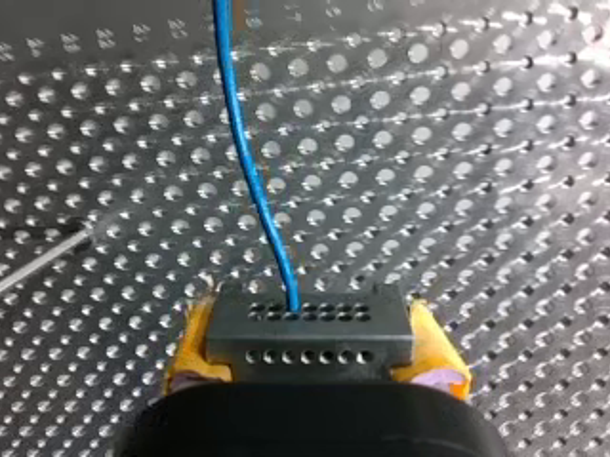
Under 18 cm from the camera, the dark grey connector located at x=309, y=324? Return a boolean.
true
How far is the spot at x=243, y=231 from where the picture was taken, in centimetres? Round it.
~33 cm
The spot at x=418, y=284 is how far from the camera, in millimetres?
~324 mm
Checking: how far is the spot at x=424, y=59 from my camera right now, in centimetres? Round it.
~29 cm
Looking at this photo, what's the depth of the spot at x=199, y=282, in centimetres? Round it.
~34 cm
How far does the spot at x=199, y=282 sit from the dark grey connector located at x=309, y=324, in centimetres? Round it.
~23 cm
